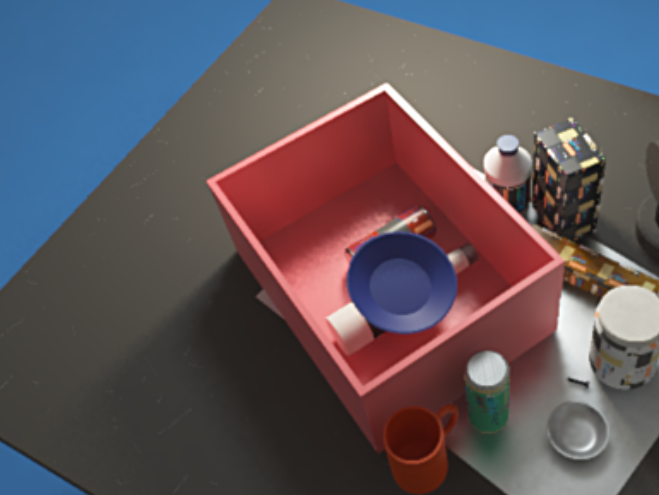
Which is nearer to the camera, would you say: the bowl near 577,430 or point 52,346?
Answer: The bowl near 577,430.
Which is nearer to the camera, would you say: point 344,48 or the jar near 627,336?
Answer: The jar near 627,336.
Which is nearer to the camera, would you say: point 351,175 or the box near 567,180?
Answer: The box near 567,180.
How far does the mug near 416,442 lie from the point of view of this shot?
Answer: 111.3 centimetres.
